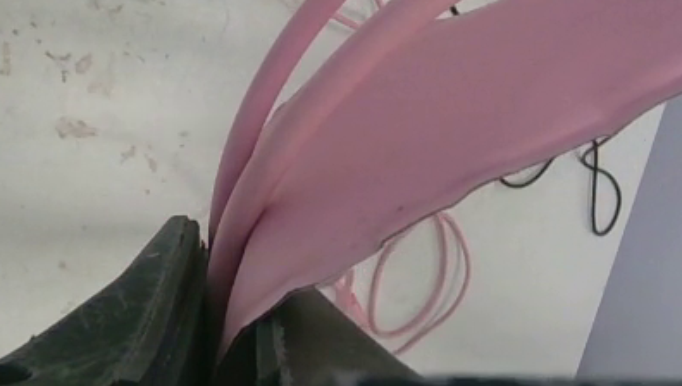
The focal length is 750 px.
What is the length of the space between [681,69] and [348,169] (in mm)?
40

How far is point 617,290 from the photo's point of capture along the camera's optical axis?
34.75 inches

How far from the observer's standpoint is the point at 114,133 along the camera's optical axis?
1.229ft

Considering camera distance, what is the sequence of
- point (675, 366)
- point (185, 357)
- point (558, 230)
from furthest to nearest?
point (675, 366), point (558, 230), point (185, 357)

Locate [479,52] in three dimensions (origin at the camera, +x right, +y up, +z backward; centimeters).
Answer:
(1.7, 1.8, -9.6)

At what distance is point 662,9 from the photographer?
0.090 meters

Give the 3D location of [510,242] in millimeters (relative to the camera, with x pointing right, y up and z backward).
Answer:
(146, -42, -678)

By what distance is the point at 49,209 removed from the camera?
363 mm

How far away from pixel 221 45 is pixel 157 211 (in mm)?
98

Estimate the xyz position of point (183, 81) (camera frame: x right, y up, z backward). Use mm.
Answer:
(-85, 60, -393)

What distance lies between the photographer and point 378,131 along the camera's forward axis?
0.098m

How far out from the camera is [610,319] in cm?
88.8

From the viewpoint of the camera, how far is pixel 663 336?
85.0 cm

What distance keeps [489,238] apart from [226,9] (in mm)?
346

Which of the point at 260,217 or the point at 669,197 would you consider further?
the point at 669,197

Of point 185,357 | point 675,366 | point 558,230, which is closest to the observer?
point 185,357

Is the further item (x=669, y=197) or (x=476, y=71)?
(x=669, y=197)

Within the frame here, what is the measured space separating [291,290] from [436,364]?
586 millimetres

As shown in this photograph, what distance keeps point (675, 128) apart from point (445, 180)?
834 millimetres

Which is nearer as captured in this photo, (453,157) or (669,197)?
(453,157)

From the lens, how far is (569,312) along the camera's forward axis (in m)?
0.800

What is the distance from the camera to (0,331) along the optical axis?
36.7 centimetres

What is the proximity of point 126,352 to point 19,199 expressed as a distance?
0.302m
